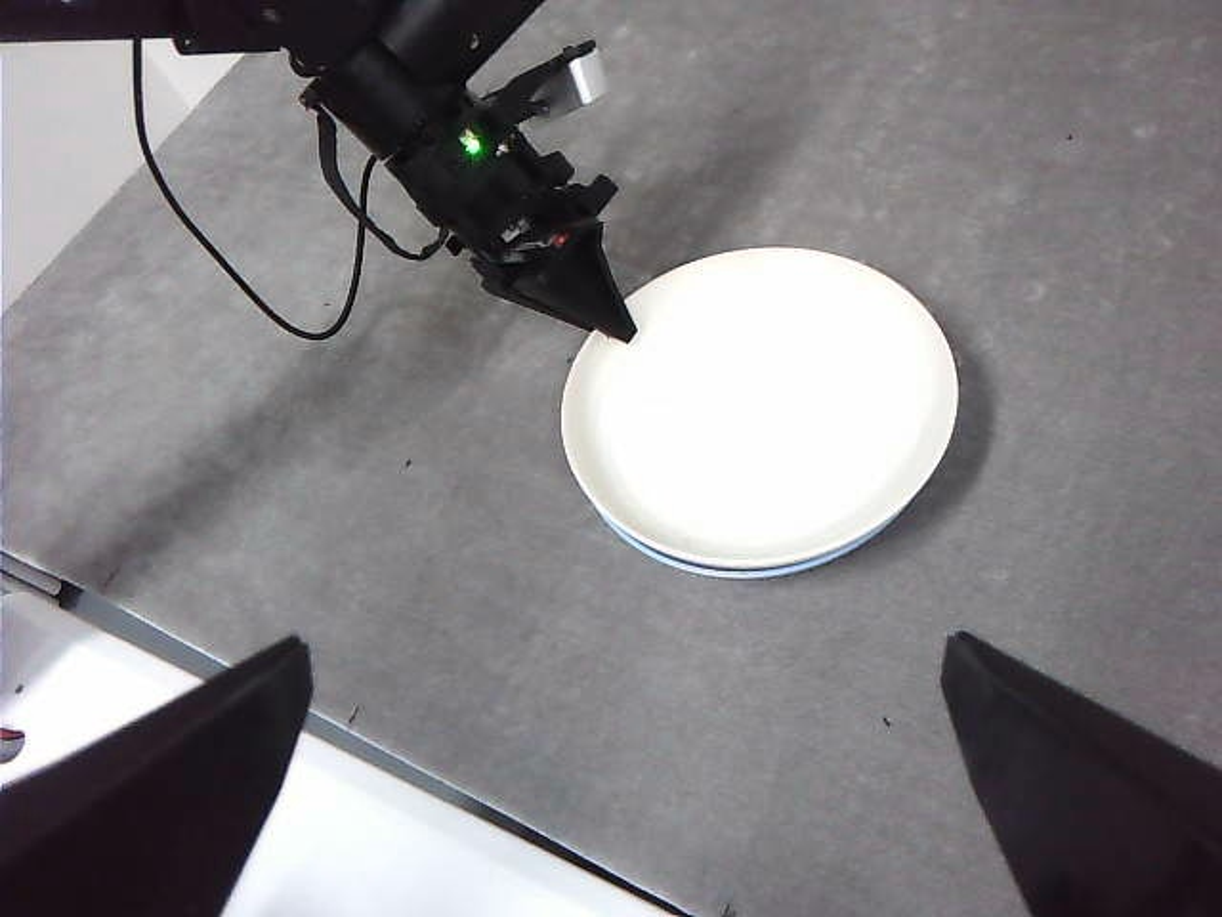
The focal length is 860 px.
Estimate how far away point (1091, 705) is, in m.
0.099
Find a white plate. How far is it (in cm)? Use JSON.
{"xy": [764, 402], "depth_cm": 48.9}
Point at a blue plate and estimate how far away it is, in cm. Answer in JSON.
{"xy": [711, 570], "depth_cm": 43.1}
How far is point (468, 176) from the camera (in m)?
0.425
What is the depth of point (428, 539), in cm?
51.0
